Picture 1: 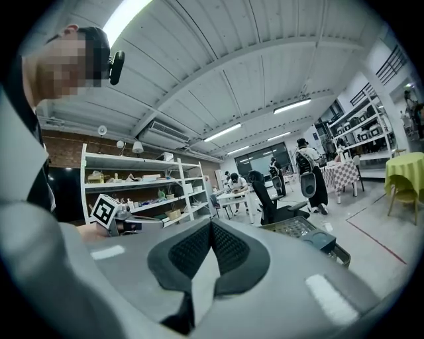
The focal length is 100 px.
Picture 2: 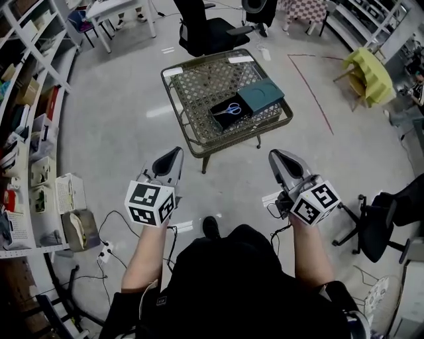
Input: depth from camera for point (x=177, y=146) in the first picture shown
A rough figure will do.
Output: 3.1 m
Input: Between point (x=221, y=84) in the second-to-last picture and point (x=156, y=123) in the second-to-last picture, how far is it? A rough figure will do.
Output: 1.6 m
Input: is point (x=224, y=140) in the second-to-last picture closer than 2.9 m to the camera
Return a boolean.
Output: false
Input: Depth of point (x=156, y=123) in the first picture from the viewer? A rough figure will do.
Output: 1.9 m
